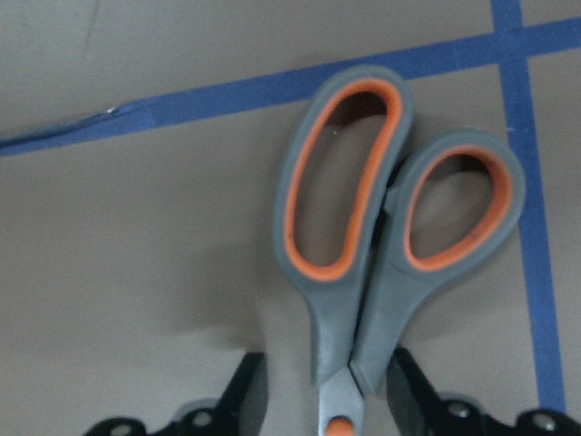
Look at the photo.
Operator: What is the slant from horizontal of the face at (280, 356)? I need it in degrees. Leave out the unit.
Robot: 0
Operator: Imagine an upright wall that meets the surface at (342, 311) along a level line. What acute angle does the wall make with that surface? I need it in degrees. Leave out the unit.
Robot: 83
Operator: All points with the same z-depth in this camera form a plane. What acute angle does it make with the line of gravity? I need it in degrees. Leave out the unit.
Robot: 84
